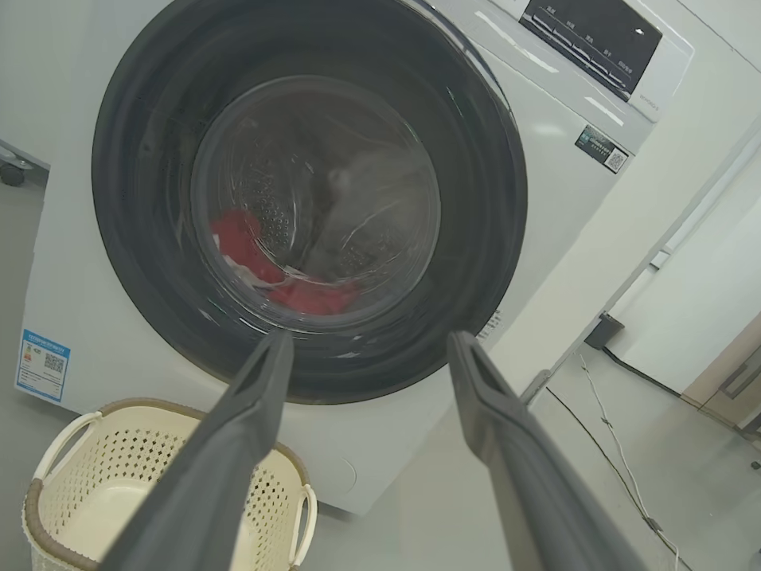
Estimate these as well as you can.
**Is the blue label nearer to the camera than the dark QR sticker, or the other way round? Tell me briefly.**
It looks like the dark QR sticker is nearer.

**Does the blue label measure wider than 13 cm across? Yes or no?**
no

